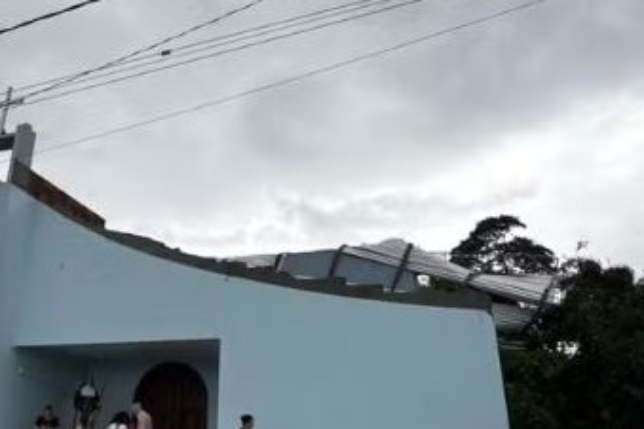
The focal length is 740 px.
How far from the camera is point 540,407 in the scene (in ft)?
71.0

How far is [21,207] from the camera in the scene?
593 inches

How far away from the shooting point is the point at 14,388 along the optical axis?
575 inches

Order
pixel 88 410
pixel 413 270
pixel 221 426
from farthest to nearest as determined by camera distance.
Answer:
pixel 413 270 > pixel 88 410 > pixel 221 426

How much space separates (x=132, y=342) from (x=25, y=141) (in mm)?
4974

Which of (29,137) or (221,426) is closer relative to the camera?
(221,426)

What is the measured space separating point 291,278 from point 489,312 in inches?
134

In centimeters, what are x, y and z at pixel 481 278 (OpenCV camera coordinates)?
(497, 193, 2419)

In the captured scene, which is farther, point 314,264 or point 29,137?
point 314,264

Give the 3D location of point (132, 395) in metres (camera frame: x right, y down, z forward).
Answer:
(-4.03, 3.78, 15.80)

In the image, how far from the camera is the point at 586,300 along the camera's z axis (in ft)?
77.8

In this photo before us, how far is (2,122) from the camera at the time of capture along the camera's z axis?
15211 millimetres

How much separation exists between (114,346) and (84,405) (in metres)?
1.80

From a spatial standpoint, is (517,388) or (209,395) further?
(517,388)

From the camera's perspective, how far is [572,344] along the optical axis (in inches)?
946

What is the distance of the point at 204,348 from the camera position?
14.4 metres

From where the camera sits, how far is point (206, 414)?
15.3 metres

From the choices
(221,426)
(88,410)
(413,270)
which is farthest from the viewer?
(413,270)

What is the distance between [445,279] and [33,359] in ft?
36.0

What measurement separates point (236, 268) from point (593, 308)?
13.8 metres

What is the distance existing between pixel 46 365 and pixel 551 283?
16.2 meters

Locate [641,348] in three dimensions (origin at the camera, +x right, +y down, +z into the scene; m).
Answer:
(9.10, 3.75, 22.58)

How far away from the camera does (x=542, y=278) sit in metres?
26.4
